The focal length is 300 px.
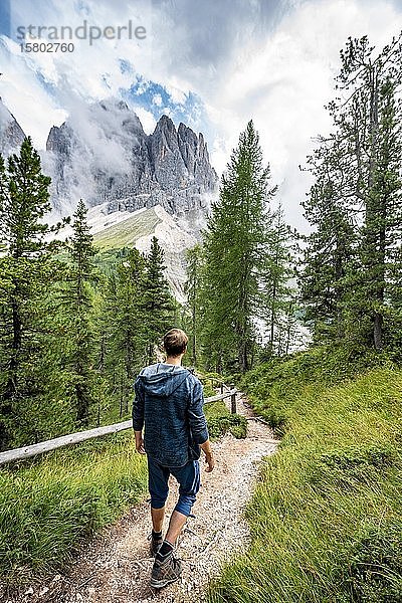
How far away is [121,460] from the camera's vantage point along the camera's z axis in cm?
563

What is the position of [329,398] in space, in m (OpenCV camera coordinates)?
(3.73, 2.82, 8.62)

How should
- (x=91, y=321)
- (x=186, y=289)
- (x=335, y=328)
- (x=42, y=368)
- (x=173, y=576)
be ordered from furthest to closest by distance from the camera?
(x=186, y=289) > (x=91, y=321) > (x=335, y=328) > (x=42, y=368) > (x=173, y=576)

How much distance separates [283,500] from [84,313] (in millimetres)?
14136

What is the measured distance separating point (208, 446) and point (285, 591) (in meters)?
1.19

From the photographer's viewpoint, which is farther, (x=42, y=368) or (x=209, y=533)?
(x=42, y=368)

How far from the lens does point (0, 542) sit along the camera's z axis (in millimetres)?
2758

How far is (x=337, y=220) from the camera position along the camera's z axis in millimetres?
14094

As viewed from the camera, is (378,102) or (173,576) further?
(378,102)

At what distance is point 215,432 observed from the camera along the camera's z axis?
8.05m

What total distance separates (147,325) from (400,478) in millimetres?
19299

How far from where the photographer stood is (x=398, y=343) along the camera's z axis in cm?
1034

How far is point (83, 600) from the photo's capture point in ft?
9.09

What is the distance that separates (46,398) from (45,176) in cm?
795

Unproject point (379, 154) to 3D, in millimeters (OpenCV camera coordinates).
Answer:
(6129, -5059, 10172)

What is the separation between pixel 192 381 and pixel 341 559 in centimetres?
183

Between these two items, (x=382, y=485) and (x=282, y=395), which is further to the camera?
(x=282, y=395)

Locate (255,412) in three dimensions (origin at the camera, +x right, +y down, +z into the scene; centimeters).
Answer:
(211, 428, 1142)

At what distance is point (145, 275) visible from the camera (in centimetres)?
2252

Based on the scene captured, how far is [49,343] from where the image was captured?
1118cm

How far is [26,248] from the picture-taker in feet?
35.0

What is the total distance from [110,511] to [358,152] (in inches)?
631

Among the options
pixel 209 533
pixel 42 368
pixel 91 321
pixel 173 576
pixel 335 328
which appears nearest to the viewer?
pixel 173 576
